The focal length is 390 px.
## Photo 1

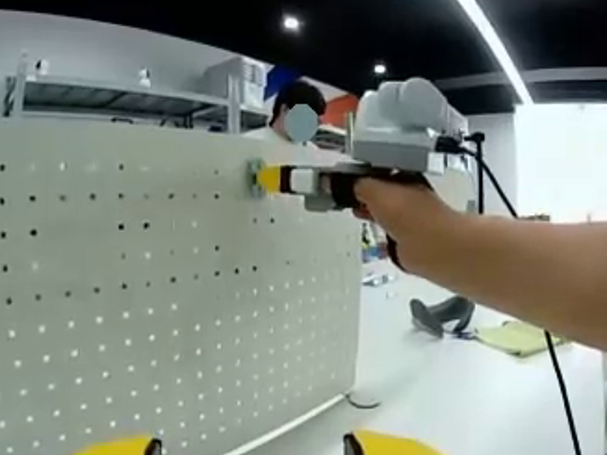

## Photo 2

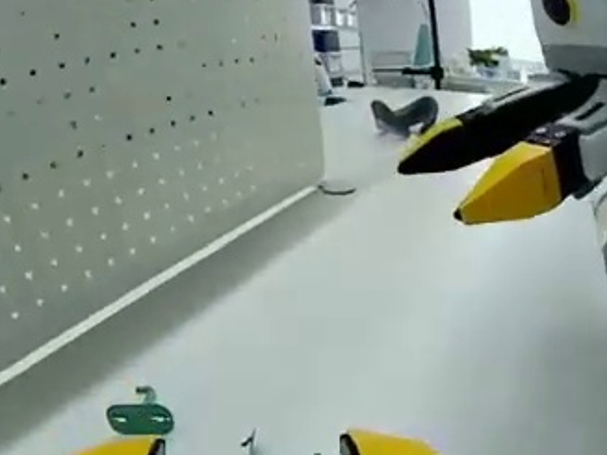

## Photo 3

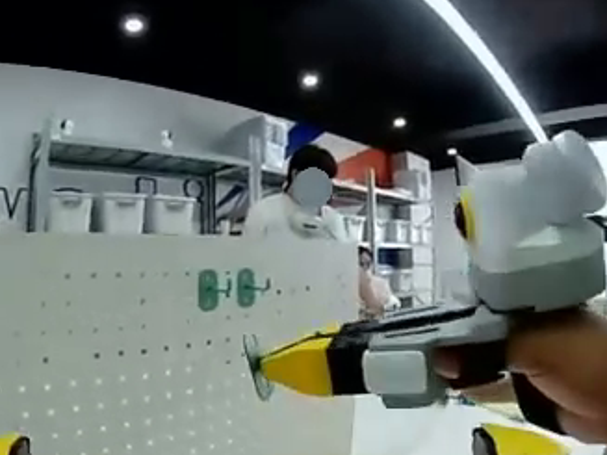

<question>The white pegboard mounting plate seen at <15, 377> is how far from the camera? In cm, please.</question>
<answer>25.8cm</answer>
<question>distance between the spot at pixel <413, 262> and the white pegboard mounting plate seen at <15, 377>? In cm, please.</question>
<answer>470.8cm</answer>
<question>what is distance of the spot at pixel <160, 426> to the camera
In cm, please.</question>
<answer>35.6cm</answer>
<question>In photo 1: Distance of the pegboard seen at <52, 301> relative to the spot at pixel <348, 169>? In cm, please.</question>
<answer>26.0cm</answer>
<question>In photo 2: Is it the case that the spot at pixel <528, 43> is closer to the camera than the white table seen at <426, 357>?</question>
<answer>no</answer>
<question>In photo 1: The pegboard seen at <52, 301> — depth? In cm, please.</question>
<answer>25.9cm</answer>
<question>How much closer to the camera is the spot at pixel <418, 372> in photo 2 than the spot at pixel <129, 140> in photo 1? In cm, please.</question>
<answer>5.5cm</answer>
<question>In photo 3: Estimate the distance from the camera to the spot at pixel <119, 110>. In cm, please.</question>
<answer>273.2cm</answer>
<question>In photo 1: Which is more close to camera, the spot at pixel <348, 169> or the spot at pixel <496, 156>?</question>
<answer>the spot at pixel <348, 169></answer>
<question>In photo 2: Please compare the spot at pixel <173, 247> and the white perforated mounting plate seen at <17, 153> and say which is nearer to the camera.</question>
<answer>the white perforated mounting plate seen at <17, 153></answer>
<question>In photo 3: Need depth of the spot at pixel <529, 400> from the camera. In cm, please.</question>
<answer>17.6cm</answer>
